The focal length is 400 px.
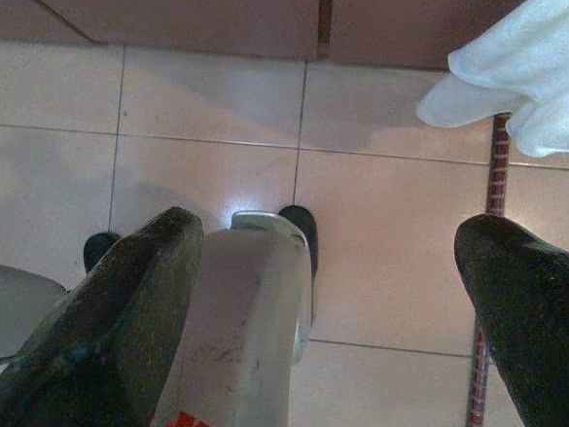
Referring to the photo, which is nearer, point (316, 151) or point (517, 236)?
point (517, 236)

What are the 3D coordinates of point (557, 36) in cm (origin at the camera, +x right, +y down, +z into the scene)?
(16.8, -10.9, 23.5)

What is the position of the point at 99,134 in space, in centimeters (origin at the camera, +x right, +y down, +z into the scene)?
(-29.4, -12.6, 62.6)

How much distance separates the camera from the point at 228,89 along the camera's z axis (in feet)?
1.99

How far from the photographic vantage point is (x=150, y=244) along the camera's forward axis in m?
0.08

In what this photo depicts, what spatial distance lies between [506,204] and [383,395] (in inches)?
13.87

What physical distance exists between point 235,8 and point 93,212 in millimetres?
394

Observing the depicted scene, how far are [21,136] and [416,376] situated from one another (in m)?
0.74

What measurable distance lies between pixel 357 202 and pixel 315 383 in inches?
11.72

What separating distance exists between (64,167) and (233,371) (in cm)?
62.6

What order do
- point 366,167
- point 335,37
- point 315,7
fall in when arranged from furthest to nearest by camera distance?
point 366,167 → point 335,37 → point 315,7

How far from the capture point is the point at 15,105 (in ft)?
2.10

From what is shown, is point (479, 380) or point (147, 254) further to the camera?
point (479, 380)

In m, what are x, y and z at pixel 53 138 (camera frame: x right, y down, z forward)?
(-0.373, -0.121, 0.637)

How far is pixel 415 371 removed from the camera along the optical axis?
615mm

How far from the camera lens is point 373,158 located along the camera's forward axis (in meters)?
0.60

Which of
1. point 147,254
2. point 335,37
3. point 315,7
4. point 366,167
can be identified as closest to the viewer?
point 147,254

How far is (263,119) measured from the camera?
60.7cm

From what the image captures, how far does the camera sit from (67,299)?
0.07 metres

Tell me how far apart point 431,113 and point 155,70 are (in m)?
0.42

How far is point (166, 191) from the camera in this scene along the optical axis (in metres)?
0.63

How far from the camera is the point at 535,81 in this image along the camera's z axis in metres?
0.28

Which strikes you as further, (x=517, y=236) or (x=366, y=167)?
(x=366, y=167)
